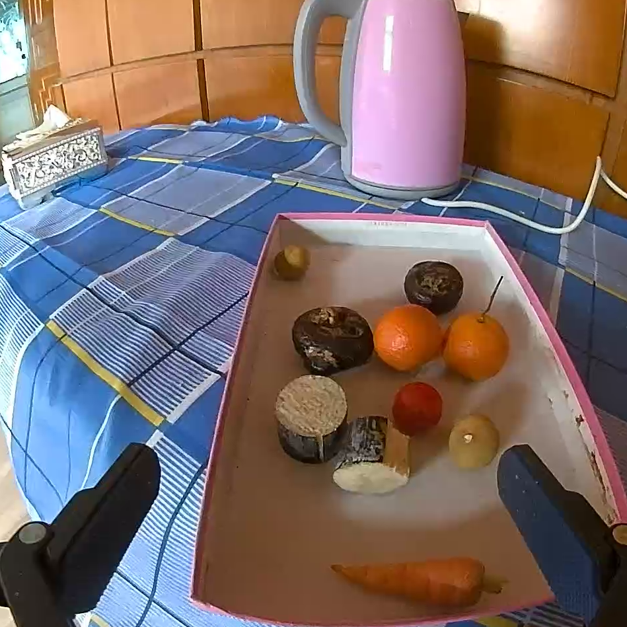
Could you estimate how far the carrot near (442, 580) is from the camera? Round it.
13 cm
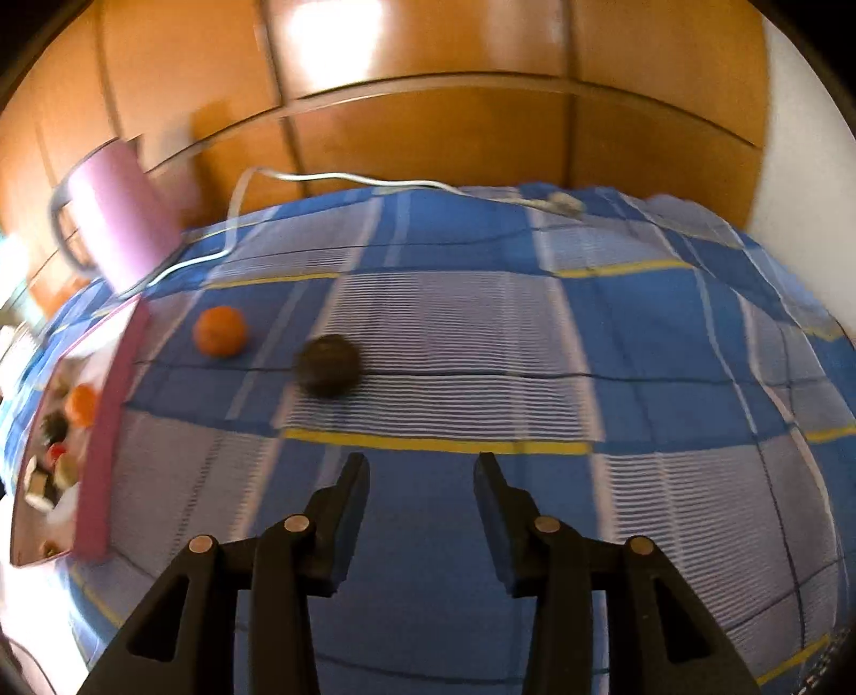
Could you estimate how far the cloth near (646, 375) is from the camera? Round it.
17 cm
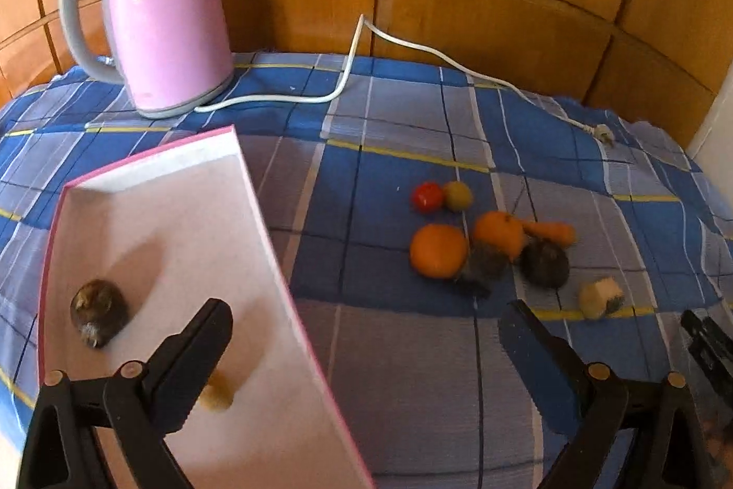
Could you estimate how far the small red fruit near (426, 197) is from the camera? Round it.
25 cm
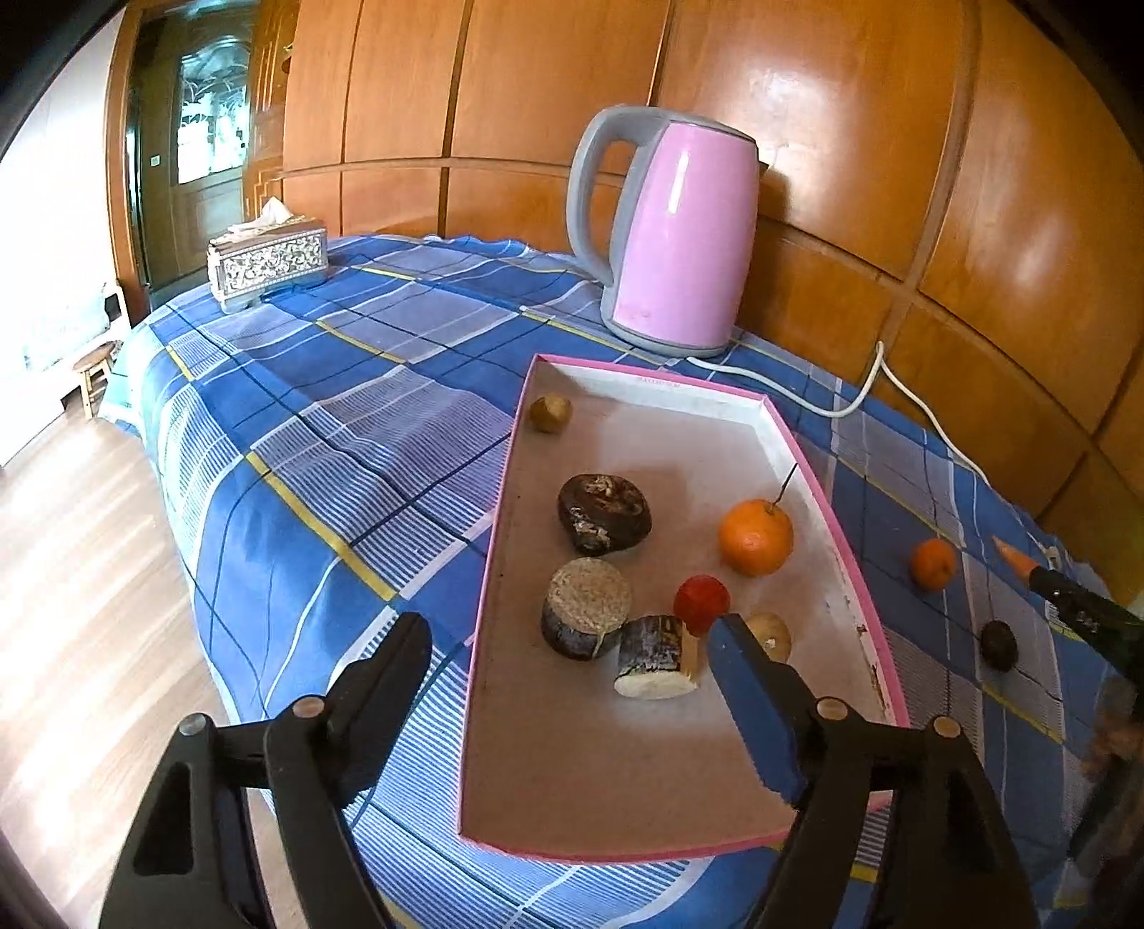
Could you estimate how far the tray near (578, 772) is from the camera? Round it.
14 cm
